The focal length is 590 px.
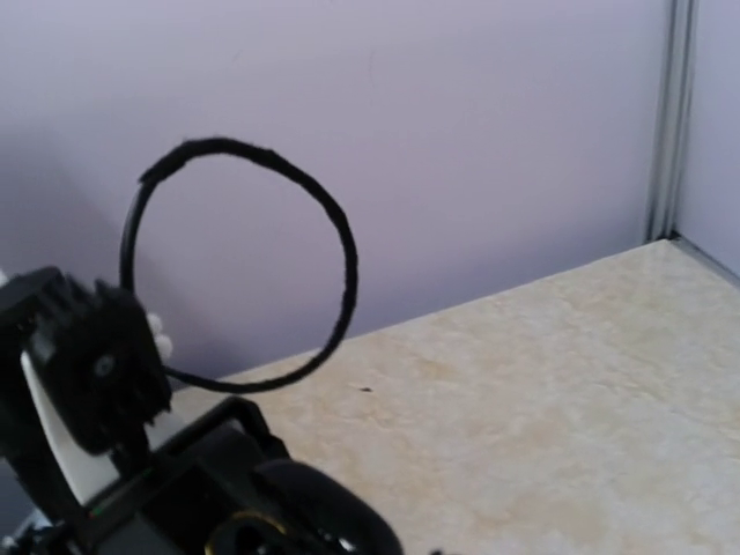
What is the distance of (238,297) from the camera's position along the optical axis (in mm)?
672

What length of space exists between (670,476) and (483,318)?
0.932 feet

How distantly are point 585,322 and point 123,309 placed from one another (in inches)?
23.52

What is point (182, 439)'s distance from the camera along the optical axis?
215mm

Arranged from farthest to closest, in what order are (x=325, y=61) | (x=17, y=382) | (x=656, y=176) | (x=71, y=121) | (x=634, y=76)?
1. (x=656, y=176)
2. (x=634, y=76)
3. (x=325, y=61)
4. (x=71, y=121)
5. (x=17, y=382)

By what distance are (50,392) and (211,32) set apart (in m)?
0.45

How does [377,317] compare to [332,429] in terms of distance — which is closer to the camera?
[332,429]

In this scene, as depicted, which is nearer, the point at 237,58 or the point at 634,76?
the point at 237,58

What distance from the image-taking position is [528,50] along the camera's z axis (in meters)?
0.64

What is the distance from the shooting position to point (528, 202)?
2.445ft

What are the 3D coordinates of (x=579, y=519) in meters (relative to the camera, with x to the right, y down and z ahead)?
(0.177, 0.199, 0.449)

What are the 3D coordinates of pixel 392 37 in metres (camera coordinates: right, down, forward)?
(0.029, -0.246, 0.578)

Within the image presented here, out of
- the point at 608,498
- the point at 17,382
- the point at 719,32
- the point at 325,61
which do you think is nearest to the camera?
the point at 17,382

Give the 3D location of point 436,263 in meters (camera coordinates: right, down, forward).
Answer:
(0.091, -0.019, 0.743)

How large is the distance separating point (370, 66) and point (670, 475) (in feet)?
1.59

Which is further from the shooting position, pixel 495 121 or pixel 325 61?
pixel 495 121

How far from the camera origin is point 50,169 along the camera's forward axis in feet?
1.73

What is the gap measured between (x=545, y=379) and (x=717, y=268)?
34.3cm

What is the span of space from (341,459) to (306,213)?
0.880ft

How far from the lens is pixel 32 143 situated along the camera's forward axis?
51.1cm

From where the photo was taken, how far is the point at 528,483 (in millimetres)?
487

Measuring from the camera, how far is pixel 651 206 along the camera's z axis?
0.82 metres

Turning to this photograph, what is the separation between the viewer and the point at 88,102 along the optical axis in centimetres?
51.1
